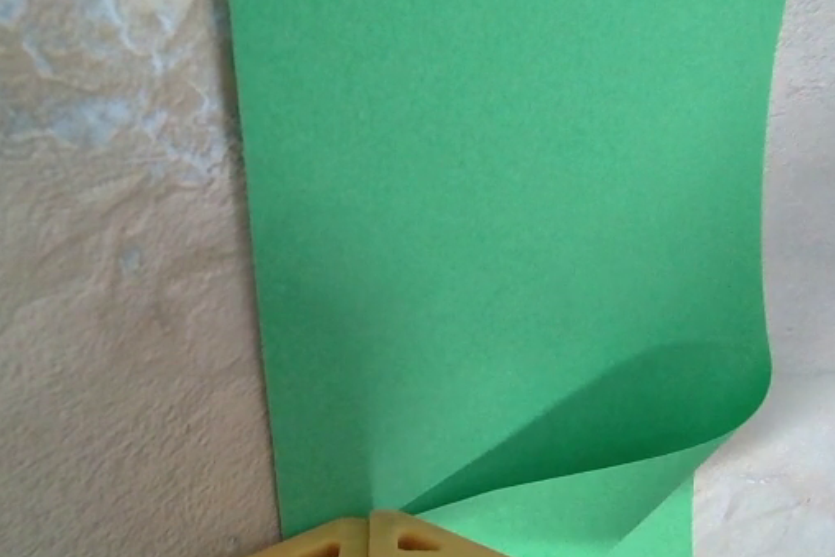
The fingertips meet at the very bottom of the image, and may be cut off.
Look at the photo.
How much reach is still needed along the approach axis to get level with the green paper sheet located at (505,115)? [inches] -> about 0.6 in
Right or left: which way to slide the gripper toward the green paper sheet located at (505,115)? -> right
